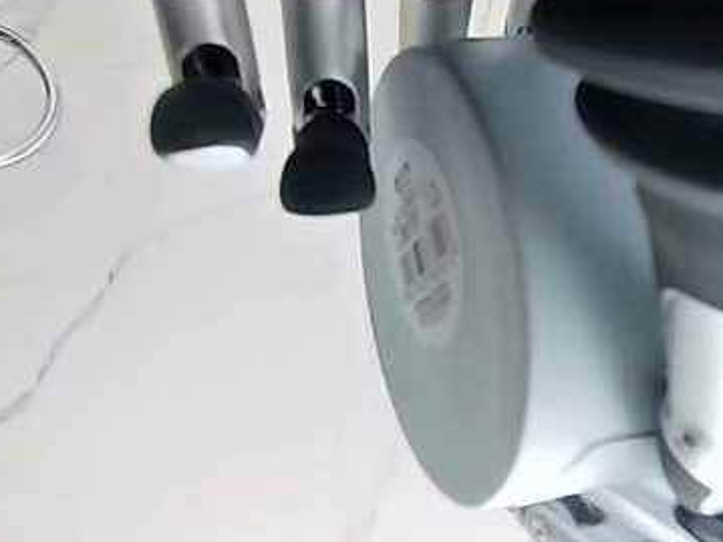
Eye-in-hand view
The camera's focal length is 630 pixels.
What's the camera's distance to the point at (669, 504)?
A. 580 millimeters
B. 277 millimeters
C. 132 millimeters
C

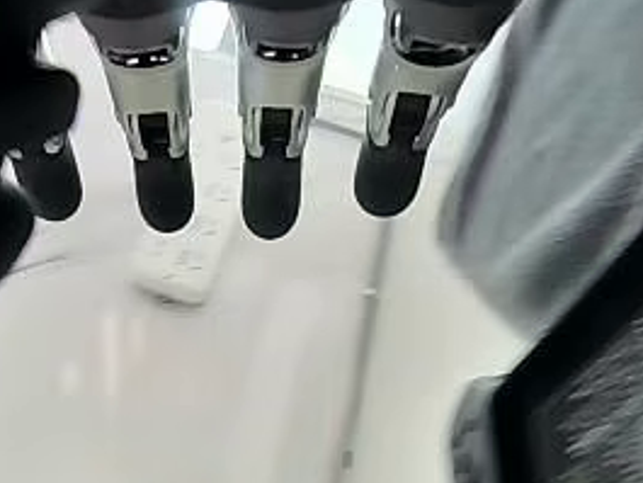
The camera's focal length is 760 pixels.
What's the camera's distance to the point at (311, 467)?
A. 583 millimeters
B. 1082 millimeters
A

